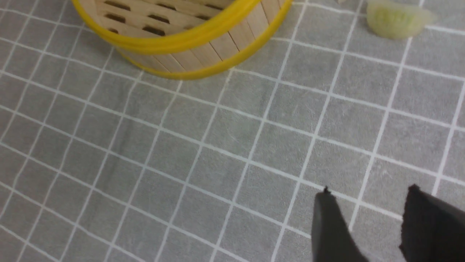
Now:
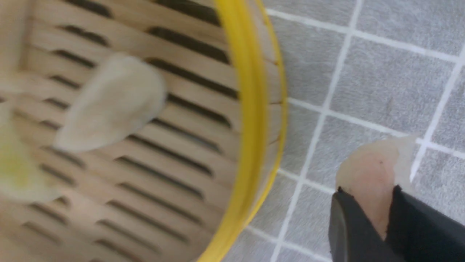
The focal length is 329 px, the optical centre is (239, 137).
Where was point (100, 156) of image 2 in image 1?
out of view
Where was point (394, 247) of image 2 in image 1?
on the gripper
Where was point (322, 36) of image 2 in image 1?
out of view
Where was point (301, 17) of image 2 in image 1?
out of view
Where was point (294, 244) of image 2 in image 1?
[311, 43]
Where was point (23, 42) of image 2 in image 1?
out of view
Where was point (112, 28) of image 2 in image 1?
out of view
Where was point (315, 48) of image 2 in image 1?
out of view
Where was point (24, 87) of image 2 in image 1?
out of view
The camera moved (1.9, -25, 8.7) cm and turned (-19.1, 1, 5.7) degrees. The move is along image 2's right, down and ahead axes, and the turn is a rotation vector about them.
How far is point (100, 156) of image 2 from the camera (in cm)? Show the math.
Same point in image 1: out of view, so can't triangulate
Depth ≈ 17.7 cm
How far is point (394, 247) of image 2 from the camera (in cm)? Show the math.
Same point in image 1: it moves with the camera, so can't triangulate
Depth ≈ 9.7 cm
